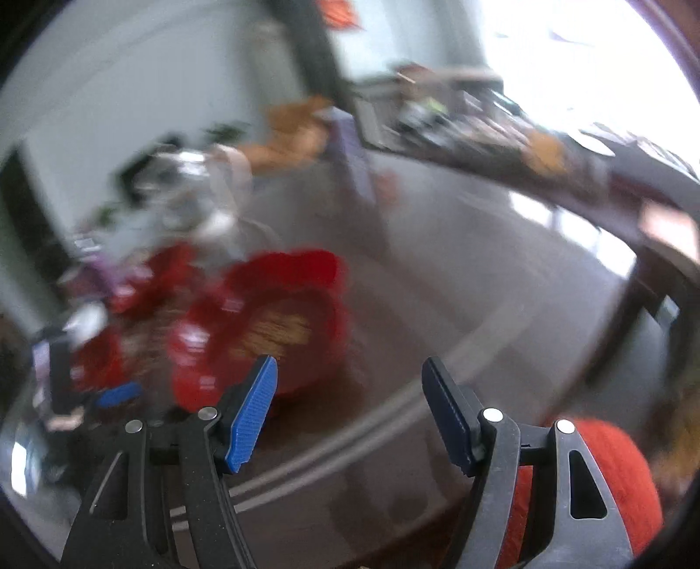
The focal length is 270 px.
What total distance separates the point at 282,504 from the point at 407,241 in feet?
0.95

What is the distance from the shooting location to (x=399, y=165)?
50.3 cm

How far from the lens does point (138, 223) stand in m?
2.21

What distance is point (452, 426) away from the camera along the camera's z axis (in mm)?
76

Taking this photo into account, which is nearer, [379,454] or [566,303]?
[379,454]

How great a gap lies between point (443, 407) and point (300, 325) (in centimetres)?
17.6

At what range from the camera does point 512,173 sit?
1.649 ft

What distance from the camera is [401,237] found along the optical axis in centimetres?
31.6

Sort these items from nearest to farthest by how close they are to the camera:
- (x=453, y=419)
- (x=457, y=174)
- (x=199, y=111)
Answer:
(x=453, y=419), (x=457, y=174), (x=199, y=111)

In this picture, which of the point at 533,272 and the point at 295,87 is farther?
the point at 295,87

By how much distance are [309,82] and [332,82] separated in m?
0.34

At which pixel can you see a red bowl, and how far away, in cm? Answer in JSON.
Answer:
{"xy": [285, 315], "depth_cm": 25.8}

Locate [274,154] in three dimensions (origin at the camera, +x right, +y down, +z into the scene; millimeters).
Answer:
(-519, -986, 1753)

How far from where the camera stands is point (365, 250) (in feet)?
1.04

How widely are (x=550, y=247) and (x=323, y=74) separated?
2.55 metres

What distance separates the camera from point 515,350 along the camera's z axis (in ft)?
0.57

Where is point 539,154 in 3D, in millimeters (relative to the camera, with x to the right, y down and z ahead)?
(416, -292, 417)

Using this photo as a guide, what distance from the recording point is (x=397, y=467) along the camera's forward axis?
14.2 centimetres
